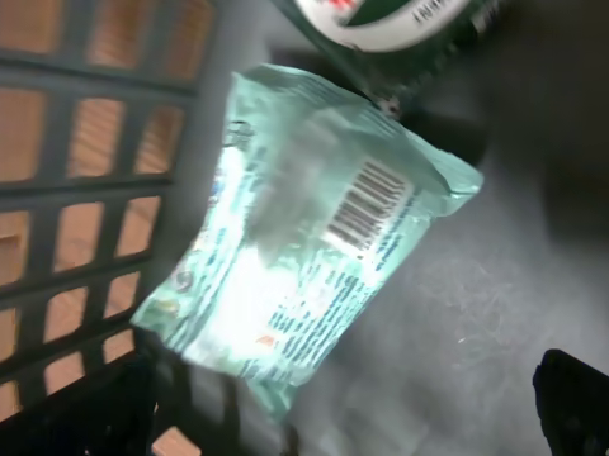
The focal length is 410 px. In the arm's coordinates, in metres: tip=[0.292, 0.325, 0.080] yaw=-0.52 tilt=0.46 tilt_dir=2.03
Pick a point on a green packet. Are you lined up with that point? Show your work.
Green packet: pixel (334, 188)
Where the gripper would land: (402, 292)
Offset right in the image ≈ -0.013 m
Offset up in the image ≈ 0.040 m
Image right, in the arm's axes = (cos(yaw), sin(yaw)) = (cos(-0.52), sin(-0.52)) = (0.868, -0.497)
Image up, in the arm's axes = (-sin(yaw), cos(yaw)) = (0.497, 0.868)
Move = offset right × image right + offset up × image up = -0.013 × (0.868, -0.497) + 0.040 × (0.497, 0.868) = (0.009, 0.041) m
Target = tip + move = (0.292, 0.325) + (0.009, 0.041) = (0.301, 0.366) m
Distance to move = √(0.009² + 0.041²) = 0.042 m
Lined up (within 0.02 m)? 0.042 ≥ 0.02, so no
